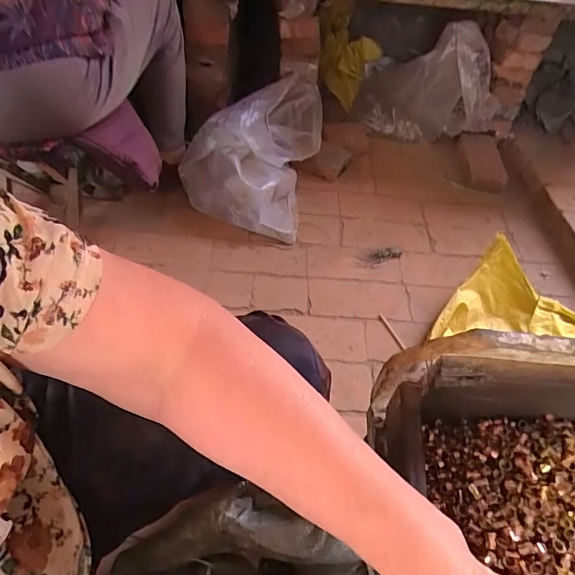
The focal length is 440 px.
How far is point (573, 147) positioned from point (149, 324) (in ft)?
5.190

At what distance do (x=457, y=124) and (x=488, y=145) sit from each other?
12.5cm

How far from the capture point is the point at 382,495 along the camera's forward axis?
267 millimetres

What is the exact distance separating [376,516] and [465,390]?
0.136 meters

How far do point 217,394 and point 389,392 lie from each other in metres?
0.183

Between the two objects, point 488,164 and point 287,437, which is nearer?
point 287,437

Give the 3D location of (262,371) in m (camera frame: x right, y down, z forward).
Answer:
(-0.016, 0.054, 0.289)

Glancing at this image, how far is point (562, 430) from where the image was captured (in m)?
0.364

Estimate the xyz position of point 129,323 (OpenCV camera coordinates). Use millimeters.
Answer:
(-94, 22, 265)

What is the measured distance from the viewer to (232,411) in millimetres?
281

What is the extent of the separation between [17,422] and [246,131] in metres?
0.847

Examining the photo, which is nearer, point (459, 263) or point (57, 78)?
point (57, 78)

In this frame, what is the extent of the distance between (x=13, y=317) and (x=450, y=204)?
124.0cm

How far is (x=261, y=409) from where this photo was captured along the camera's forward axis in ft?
0.925

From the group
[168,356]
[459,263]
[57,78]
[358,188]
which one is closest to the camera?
[168,356]

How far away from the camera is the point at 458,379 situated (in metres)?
0.341

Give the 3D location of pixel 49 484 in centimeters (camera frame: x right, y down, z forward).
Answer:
(-17.9, 14.8, 33.4)

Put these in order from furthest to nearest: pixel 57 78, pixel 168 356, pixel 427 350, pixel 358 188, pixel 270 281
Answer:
pixel 358 188 > pixel 270 281 > pixel 57 78 > pixel 427 350 > pixel 168 356

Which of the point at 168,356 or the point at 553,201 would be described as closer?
the point at 168,356

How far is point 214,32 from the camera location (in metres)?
0.892

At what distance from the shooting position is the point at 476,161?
1.351 meters

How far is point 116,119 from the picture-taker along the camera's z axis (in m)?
0.792

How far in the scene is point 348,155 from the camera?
4.142ft
